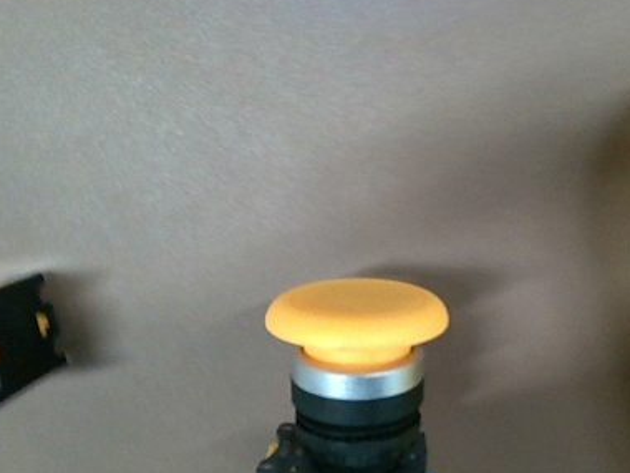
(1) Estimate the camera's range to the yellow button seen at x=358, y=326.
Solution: 126 mm
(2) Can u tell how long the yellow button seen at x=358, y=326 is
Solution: 37 mm
